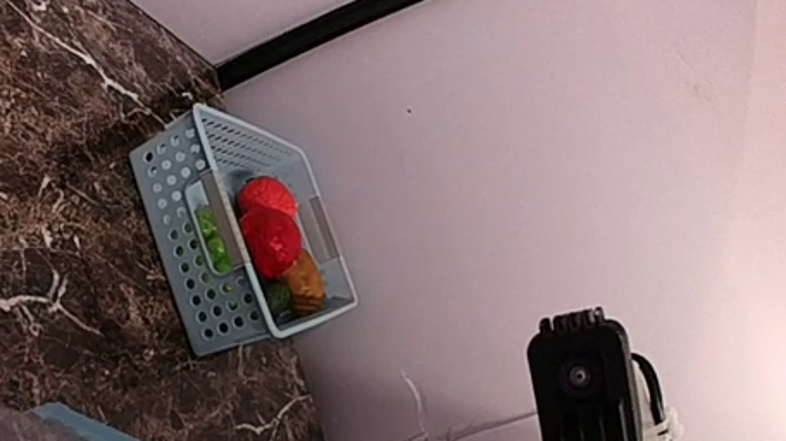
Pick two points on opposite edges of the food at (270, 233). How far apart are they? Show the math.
True size ≈ 6.8 cm
Edge pixels: (261, 209), (285, 270)
Apparent size = √((285 - 261)² + (270 - 209)²) = 66 px
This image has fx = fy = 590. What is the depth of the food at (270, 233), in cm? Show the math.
Depth = focal length · true size / apparent size = 590 · 6.8 / 66 = 60.8 cm
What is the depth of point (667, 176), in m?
0.67
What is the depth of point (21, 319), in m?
0.32
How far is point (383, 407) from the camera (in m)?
0.76
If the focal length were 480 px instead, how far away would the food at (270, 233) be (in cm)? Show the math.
Depth = focal length · true size / apparent size = 480 · 6.8 / 66 = 49.5 cm
